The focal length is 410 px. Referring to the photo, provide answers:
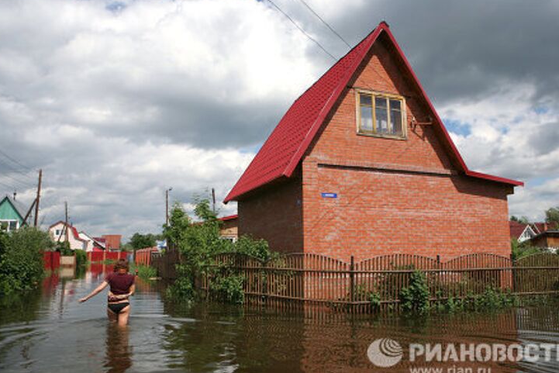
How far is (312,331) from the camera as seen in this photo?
8.14m

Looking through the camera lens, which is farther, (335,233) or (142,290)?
(142,290)

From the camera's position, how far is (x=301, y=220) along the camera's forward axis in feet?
39.6

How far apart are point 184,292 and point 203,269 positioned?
4.52ft

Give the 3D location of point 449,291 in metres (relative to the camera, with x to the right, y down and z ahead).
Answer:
(4.88, 3.03, 11.73)

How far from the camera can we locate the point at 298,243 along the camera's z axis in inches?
483

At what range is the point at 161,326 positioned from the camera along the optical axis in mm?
8725

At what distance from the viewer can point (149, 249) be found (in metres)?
36.8

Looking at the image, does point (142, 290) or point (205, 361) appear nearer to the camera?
point (205, 361)

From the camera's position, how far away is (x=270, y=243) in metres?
14.4

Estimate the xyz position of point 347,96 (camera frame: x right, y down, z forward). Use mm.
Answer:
(2237, -2941, 13463)

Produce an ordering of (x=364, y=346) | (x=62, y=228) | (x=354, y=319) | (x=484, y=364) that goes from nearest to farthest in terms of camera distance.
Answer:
(x=484, y=364), (x=364, y=346), (x=354, y=319), (x=62, y=228)

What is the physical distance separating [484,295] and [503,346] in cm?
598

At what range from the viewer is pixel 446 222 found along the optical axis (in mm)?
14090

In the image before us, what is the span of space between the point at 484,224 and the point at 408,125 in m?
4.57

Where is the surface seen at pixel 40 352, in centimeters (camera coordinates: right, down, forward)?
(-368, 256, 641)

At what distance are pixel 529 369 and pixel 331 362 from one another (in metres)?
2.65

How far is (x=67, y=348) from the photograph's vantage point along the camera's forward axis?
6.69 metres

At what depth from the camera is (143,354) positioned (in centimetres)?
623

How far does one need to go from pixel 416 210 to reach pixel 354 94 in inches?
172

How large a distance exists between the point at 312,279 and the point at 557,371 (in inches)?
249

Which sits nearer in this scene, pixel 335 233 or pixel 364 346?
pixel 364 346

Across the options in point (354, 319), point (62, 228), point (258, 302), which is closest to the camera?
point (354, 319)
